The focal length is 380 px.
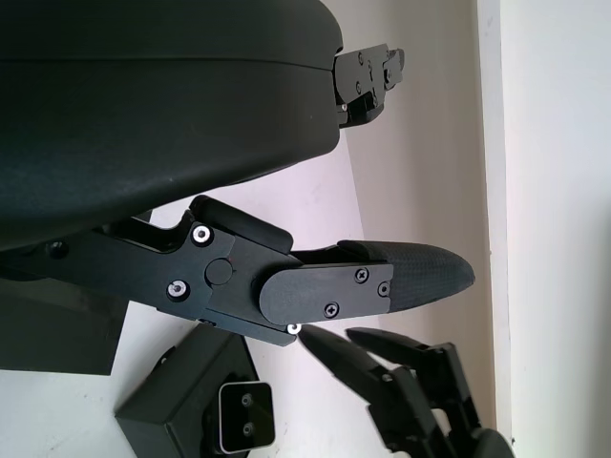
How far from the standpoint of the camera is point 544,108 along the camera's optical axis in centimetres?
42.7

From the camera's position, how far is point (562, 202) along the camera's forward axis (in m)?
0.46

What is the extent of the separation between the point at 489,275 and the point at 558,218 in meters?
0.11

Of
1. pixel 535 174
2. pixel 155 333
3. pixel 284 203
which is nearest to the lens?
pixel 155 333

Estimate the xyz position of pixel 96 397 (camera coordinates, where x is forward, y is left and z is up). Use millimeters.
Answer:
(172, 97, -80)

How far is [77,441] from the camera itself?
0.16 metres

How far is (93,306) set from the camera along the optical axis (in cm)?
13.7

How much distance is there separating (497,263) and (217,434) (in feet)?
1.38

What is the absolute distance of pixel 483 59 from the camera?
0.39 m

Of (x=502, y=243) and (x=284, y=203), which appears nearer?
(x=284, y=203)

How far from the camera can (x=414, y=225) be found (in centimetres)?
50.9

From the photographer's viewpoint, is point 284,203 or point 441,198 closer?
point 284,203

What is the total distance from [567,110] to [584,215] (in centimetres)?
13.4

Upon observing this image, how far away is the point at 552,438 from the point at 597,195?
42.6 cm

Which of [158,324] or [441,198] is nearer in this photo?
[158,324]

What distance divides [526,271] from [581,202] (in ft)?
0.37

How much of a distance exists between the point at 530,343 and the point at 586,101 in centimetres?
34.4

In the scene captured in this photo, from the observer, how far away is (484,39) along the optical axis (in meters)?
0.38

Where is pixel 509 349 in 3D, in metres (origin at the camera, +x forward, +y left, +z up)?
(0.533, -0.293, -0.177)

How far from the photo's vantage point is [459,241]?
498 mm

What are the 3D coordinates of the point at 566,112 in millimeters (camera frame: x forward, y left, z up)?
(423, -299, 130)

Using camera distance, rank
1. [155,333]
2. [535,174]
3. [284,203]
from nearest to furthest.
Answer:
[155,333], [284,203], [535,174]

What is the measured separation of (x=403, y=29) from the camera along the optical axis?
41.8cm
